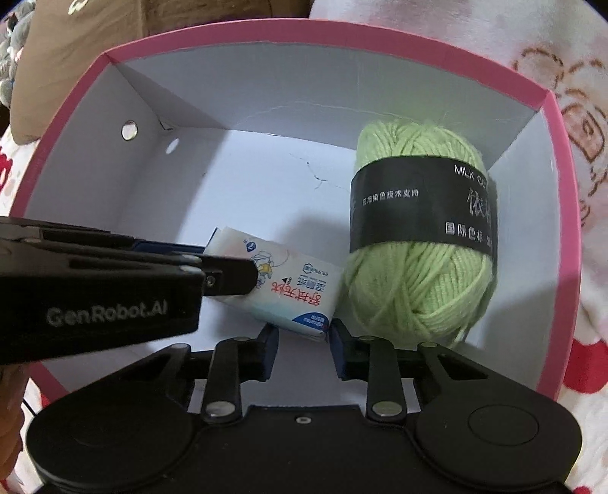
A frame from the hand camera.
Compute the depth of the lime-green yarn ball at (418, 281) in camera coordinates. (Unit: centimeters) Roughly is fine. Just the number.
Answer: 11
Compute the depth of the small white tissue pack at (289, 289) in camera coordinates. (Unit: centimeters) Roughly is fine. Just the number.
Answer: 15
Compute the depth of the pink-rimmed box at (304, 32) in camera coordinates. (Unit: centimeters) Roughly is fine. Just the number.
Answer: 10
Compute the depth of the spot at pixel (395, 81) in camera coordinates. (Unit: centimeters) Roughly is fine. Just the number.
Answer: 12
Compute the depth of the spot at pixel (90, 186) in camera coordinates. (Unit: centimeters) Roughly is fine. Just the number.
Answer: 17
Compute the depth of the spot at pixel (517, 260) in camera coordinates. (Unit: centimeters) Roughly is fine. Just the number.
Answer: 10
